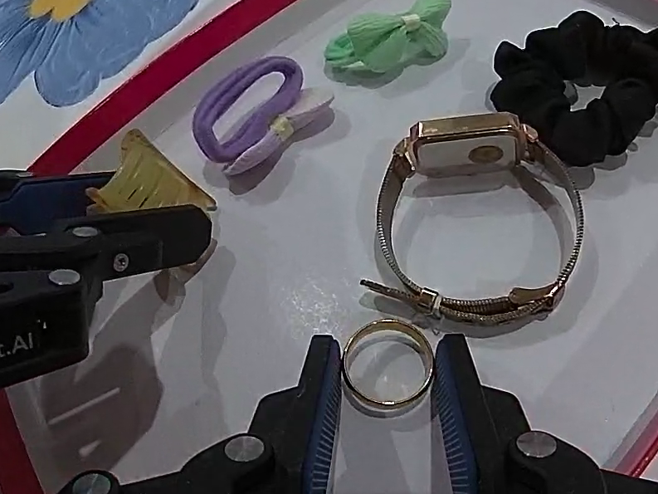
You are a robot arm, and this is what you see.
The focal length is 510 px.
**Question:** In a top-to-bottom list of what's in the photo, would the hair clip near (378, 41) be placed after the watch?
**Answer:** No.

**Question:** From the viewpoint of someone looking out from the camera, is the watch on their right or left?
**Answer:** Right.

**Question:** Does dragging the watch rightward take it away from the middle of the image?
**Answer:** Yes.

